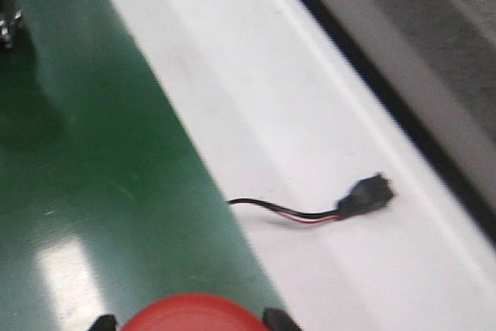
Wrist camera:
Q: Is the small black plug's width bigger than 3 centimetres?
A: No.
Q: Compute the real length of the small black plug.
A: 3.7 centimetres.
Q: What's the range from the camera to the small black plug?
A: 30.8 centimetres.
